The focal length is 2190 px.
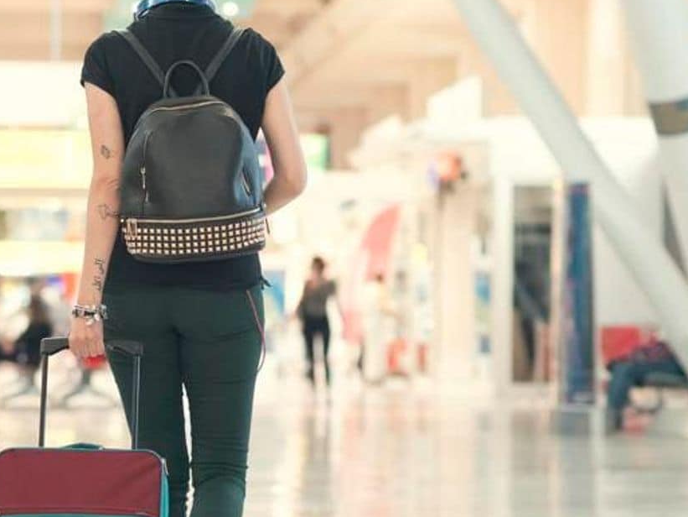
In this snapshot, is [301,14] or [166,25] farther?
[301,14]

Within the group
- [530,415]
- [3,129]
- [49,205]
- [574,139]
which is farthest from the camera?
[49,205]

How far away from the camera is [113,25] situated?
38791 mm

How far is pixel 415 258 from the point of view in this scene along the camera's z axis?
122 ft

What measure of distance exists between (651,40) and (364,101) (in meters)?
35.6

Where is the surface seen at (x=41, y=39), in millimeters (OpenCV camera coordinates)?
(-5793, -4190, 41765)

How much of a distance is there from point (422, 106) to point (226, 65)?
131 feet

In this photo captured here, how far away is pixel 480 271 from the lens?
32684mm

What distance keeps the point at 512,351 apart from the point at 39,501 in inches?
984

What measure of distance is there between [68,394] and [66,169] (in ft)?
45.8

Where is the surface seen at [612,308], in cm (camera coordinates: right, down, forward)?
(334, 62, 2776)

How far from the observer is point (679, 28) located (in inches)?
631

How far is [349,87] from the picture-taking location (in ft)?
159

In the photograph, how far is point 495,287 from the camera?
28923 mm

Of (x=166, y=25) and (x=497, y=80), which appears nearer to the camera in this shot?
(x=166, y=25)

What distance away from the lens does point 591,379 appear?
18389 mm

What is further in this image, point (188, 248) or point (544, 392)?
point (544, 392)

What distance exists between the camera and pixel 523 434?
1811 cm

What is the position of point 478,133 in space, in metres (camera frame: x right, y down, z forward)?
(1.77, -1.64, 29.03)

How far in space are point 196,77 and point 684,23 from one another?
39.2 ft

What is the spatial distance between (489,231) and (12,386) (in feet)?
23.4

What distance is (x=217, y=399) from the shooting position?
4489 mm

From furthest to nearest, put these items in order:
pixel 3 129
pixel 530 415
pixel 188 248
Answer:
pixel 3 129
pixel 530 415
pixel 188 248
